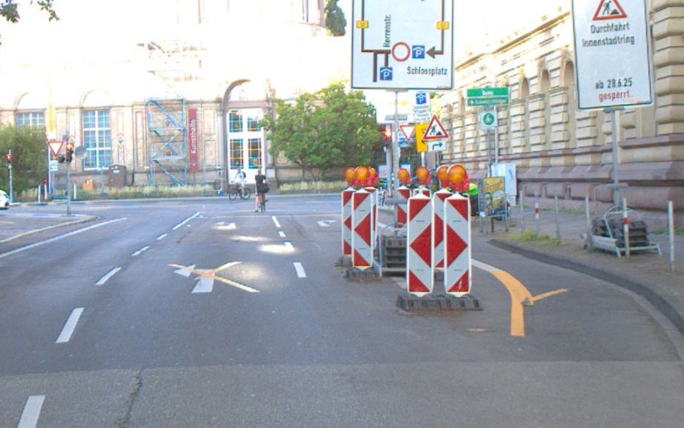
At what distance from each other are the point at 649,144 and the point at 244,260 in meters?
9.42

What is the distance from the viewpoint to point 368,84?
18.6 meters

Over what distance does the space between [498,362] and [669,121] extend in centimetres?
1593

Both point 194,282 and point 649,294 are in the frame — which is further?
point 194,282

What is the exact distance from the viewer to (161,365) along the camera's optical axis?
974 cm

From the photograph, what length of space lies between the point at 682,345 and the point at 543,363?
1852mm

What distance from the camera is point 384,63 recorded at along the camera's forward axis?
18653 mm

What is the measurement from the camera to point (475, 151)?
5118 cm

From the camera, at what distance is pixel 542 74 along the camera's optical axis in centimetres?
4050

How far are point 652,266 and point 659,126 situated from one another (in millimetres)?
8424

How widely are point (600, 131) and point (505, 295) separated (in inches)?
817

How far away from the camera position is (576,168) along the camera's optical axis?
36.0 m

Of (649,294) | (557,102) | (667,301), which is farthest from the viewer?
(557,102)

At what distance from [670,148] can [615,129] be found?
719 cm

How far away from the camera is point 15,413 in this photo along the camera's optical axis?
788 centimetres

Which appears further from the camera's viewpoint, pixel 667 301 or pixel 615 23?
pixel 615 23

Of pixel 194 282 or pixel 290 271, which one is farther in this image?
pixel 290 271

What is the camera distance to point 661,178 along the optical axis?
24613mm

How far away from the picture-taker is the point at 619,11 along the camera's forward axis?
66.5ft

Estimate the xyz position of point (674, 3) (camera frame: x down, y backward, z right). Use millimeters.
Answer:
(-3874, -23928, 6392)

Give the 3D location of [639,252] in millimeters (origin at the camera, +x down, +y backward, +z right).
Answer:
(576, -19566, 4641)

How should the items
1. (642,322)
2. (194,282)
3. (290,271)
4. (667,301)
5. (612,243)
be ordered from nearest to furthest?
(642,322)
(667,301)
(194,282)
(290,271)
(612,243)

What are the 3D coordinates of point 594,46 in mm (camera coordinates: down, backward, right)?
(-2630, -20290, 4127)
